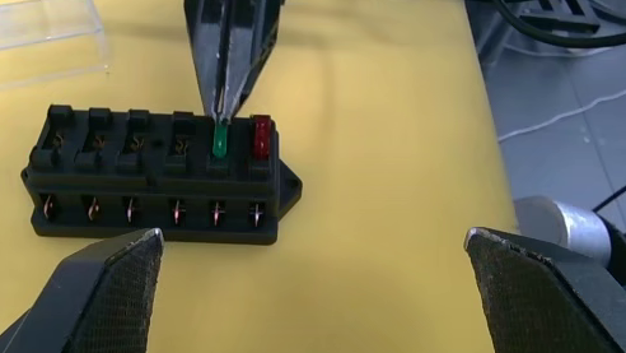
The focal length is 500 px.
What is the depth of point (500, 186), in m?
0.218
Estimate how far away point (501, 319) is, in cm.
8.8
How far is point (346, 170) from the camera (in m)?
0.218
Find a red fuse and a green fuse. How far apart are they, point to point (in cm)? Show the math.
Red fuse: at (262, 130), depth ≈ 17.8 cm
Green fuse: at (220, 133), depth ≈ 17.4 cm
Difference in the image plane ≈ 1.5 cm
Depth difference = 17.8 - 17.4 = 0.4 cm
Distance = √(difference in the image plane² + depth difference²) = √(1.5² + 0.4²) = 1.6 cm
